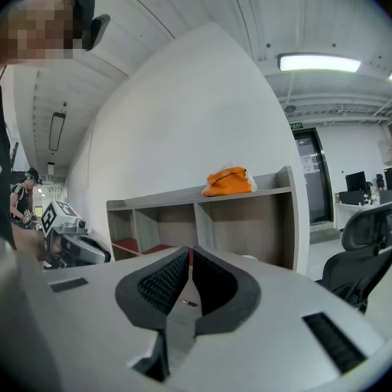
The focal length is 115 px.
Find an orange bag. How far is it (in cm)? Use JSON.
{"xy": [230, 182], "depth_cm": 33.7}
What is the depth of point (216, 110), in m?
0.44
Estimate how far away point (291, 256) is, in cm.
23.0
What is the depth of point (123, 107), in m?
0.84
